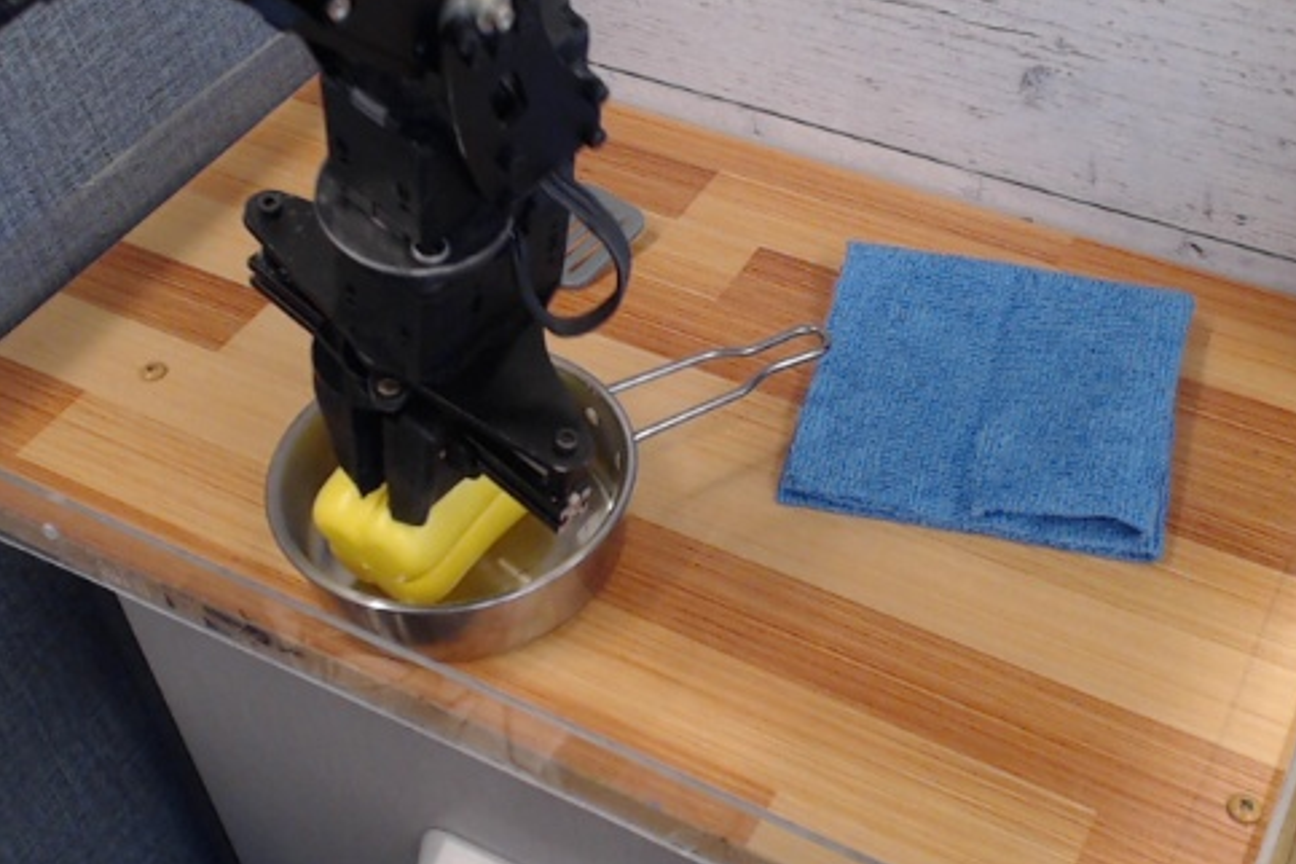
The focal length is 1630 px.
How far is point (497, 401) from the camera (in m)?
0.36
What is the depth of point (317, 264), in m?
0.37
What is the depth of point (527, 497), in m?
0.37
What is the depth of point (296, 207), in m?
0.38
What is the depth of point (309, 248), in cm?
37.4
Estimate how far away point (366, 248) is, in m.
0.32
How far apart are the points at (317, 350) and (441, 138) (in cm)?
9.9
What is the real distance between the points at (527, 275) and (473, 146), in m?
0.08
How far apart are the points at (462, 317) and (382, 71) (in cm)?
9.5
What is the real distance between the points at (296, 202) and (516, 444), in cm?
8.2
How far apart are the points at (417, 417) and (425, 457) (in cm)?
1.0
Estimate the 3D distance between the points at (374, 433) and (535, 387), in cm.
6.3
